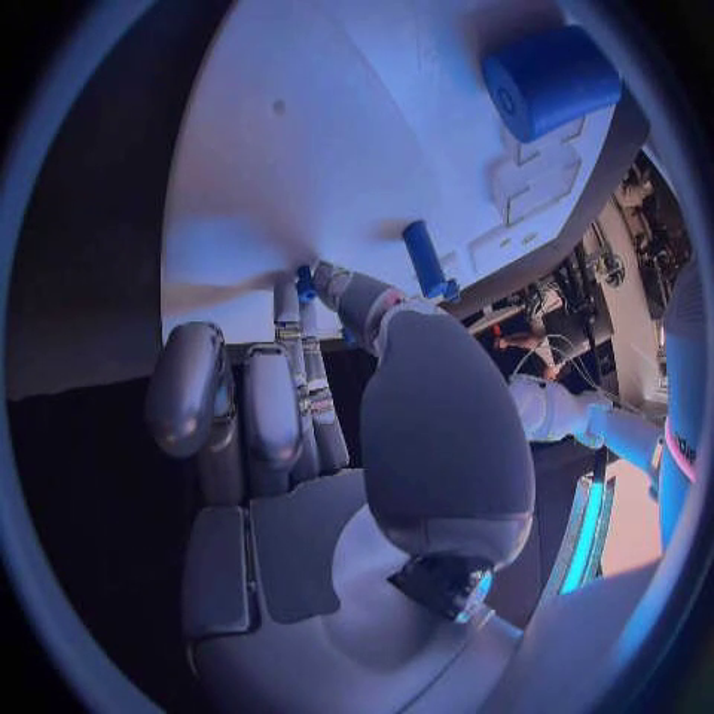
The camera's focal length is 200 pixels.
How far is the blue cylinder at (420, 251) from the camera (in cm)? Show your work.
Real span: about 4.1 cm
Edge pixels: (410, 223), (437, 294)
Apparent span = sqrt((437 - 410)^2 + (294 - 223)^2) = 76 px
Depth = focal length * real span / apparent span = 200 * 4.1 / 76 = 10.8 cm
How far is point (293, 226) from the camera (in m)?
0.096
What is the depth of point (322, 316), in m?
0.225
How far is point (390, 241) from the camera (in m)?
0.139
